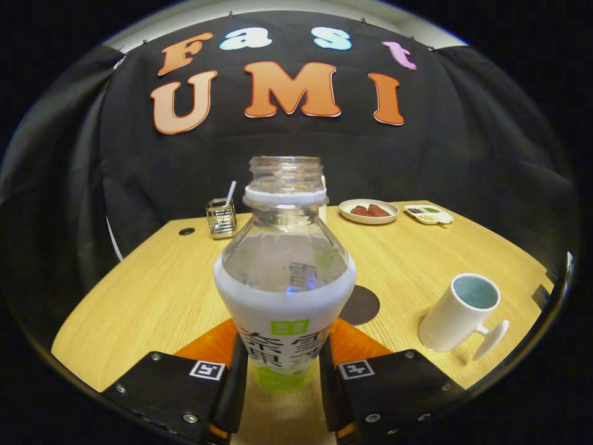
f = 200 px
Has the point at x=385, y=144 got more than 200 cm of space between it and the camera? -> No
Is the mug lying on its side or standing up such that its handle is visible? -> Yes, the mug's handle is visible.
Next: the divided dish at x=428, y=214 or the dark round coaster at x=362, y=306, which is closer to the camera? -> dark round coaster
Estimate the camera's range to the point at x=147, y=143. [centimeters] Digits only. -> 57.1
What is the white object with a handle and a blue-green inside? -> A mug.
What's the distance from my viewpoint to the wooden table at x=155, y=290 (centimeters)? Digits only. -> 28.9
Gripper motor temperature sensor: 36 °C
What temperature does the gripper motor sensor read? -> The gripper motor temperature sensor reads 36 °C.
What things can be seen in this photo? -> In view are a bottle held by a gripper, a mug, a round plate with reddish-brown pieces on it, a small divided dish, a wire holder, a dark round mat, a wooden table, and a black curtain with colorful letters.
